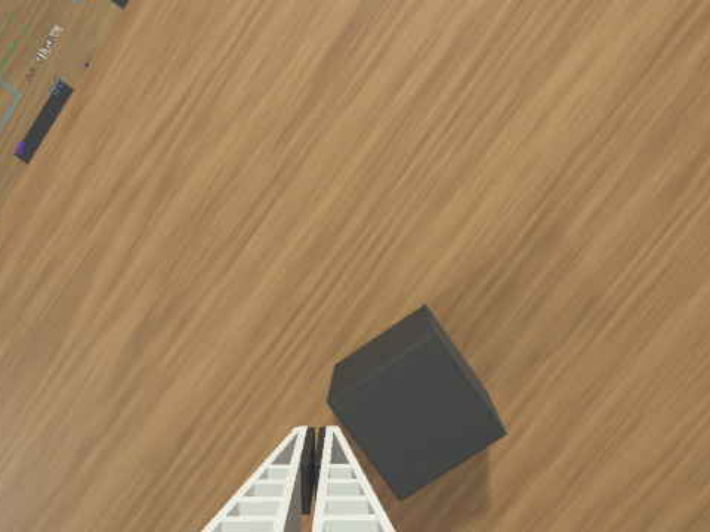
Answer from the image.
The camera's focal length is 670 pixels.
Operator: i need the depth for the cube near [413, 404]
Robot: 0.209 metres
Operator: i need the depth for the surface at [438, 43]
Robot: 0.231 metres
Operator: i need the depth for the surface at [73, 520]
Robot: 0.265 metres
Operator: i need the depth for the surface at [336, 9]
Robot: 0.230 metres
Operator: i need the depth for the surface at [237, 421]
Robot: 0.256 metres
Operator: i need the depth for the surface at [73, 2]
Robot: 1.078 metres
